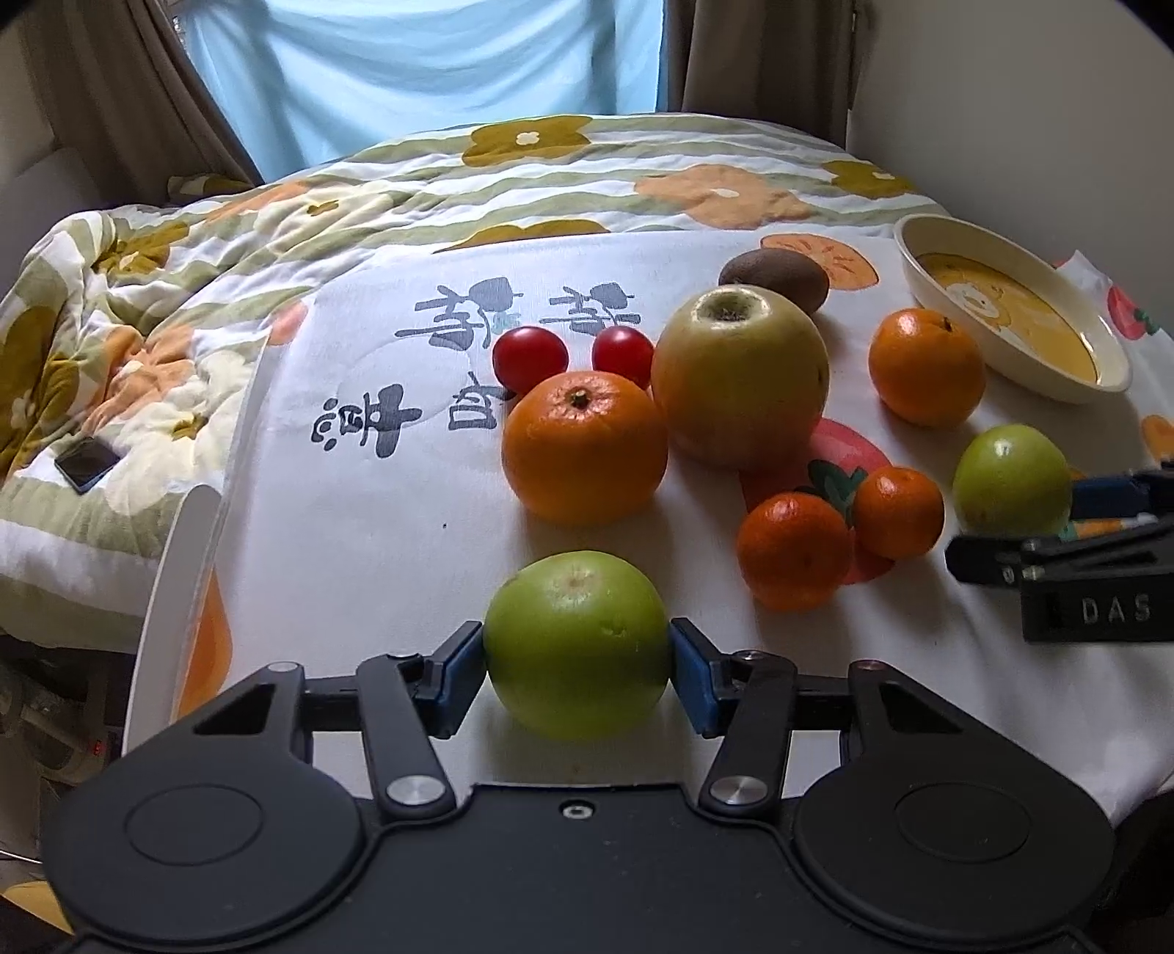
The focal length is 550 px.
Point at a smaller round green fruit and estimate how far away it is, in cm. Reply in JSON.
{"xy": [577, 630], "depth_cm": 12.4}
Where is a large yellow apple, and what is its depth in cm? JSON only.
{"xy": [739, 362], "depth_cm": 18.0}
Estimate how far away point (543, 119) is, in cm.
100.7
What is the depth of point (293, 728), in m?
0.07
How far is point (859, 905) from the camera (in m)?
0.04
